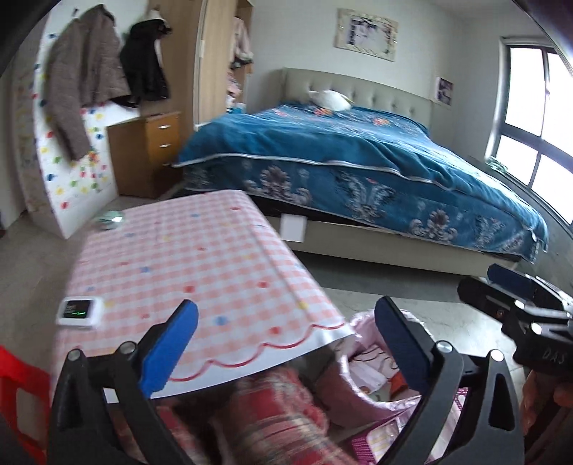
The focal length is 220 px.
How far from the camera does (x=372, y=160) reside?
1.945 feet

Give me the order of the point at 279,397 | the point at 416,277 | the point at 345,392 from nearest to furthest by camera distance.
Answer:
1. the point at 279,397
2. the point at 345,392
3. the point at 416,277

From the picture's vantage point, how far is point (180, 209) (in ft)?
1.609

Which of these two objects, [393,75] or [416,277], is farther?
[393,75]

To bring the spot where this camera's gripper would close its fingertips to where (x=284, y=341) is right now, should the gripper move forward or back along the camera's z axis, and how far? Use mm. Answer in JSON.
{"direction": "forward", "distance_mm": 125}

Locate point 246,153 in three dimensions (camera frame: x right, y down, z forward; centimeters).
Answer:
(-11.1, -24.7, 58.0)

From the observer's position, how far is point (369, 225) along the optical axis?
2.444 ft

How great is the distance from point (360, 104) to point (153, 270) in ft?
8.240

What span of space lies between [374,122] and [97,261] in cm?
219.1

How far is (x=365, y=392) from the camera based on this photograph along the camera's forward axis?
42.2cm

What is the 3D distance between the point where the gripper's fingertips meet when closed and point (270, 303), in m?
0.180

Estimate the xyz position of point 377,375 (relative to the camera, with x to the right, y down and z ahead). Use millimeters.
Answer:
(233, 341, 454)

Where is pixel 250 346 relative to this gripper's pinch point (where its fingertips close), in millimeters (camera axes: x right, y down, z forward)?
(-43, 93, 114)

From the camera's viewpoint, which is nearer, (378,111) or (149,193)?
(149,193)

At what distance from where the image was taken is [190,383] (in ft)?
0.636

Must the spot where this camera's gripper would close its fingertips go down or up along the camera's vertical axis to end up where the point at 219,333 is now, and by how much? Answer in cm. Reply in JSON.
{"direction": "down", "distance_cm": 8.2}

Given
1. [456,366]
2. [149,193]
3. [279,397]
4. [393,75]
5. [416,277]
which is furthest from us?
[393,75]

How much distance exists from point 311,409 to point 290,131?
686 millimetres

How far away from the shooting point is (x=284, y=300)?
0.309 m

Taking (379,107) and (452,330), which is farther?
(379,107)

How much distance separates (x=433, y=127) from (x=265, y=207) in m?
2.546

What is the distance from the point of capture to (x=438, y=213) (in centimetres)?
63.1

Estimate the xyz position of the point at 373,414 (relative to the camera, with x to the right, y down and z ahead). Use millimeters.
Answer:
(166, 327, 298)

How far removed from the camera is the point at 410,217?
2.180 feet

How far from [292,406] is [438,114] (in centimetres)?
301.8

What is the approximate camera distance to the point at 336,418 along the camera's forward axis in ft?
1.314

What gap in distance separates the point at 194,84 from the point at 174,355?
1.727m
